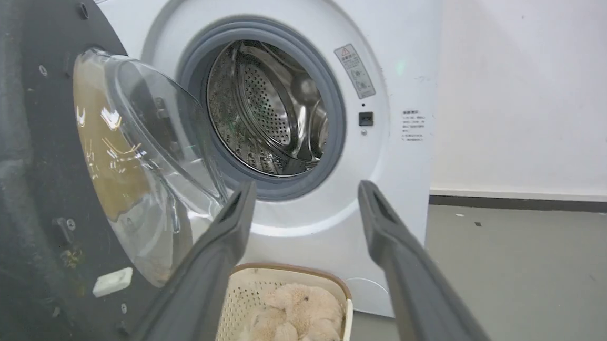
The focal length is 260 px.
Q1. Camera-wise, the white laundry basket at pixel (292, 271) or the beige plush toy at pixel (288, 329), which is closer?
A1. beige plush toy

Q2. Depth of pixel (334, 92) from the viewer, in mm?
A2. 408

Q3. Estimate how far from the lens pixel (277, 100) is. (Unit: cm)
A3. 86.2

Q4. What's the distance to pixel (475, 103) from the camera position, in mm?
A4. 795

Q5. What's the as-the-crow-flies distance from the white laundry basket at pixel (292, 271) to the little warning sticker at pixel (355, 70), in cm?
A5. 44.1

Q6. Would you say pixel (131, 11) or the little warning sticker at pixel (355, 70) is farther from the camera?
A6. pixel (131, 11)

